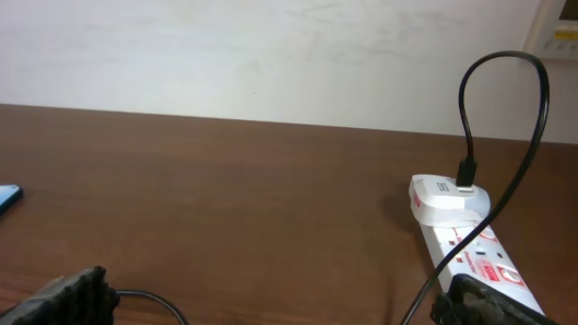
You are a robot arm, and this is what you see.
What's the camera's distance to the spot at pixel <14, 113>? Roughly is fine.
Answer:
61 cm, roughly.
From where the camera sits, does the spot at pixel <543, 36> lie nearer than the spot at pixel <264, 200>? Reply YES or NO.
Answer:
NO
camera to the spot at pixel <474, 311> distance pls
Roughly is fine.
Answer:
I'd say 8 cm.
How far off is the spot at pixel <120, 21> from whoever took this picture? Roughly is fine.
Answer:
Somewhere near 56 cm.
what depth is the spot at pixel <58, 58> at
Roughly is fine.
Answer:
It's about 60 cm away.
